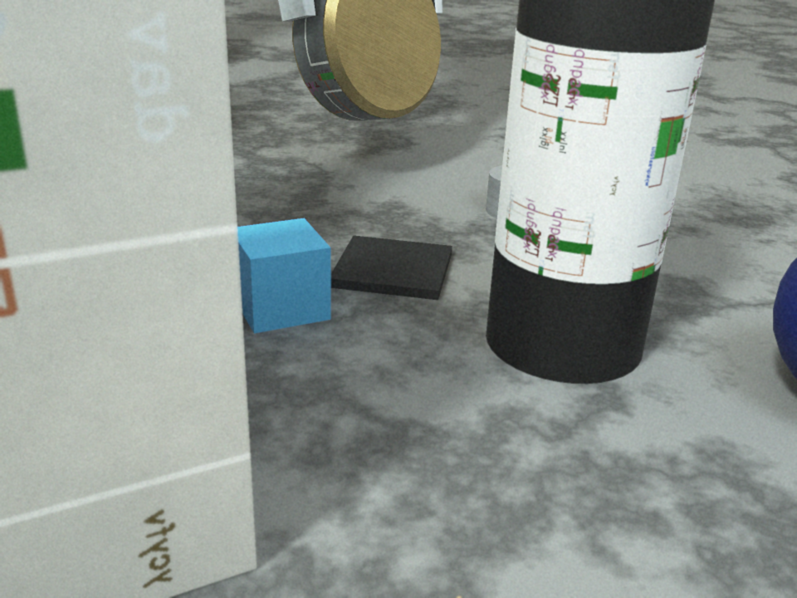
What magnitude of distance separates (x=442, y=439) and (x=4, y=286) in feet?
0.488

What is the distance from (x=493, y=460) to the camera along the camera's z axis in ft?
0.836

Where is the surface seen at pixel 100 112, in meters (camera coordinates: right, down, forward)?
(-0.053, -0.033, 0.146)

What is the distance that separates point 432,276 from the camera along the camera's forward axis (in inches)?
14.07

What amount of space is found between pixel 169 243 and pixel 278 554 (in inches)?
3.77

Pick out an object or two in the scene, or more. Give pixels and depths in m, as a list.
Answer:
- block (284, 275): 0.312 m

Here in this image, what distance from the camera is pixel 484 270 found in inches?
14.77

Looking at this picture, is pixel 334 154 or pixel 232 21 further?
pixel 232 21

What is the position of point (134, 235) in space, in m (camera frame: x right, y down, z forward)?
(-0.050, -0.012, 0.159)

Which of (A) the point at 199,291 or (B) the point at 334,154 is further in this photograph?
(B) the point at 334,154

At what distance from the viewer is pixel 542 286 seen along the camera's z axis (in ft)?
0.925

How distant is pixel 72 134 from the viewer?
0.146 m

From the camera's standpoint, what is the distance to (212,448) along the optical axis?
189 millimetres

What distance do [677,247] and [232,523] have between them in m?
0.282

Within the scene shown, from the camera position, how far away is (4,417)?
0.162 meters

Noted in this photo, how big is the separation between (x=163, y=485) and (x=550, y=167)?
0.152m

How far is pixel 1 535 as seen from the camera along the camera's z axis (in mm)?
173

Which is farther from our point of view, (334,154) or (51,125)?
(334,154)
